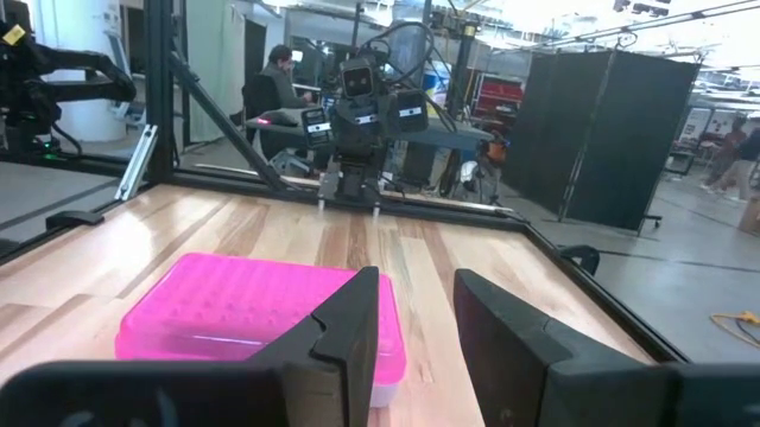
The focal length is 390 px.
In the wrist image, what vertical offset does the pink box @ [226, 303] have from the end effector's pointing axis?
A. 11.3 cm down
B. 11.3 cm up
A
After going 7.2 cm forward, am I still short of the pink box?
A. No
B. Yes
B
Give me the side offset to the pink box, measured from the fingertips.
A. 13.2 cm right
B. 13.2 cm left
B
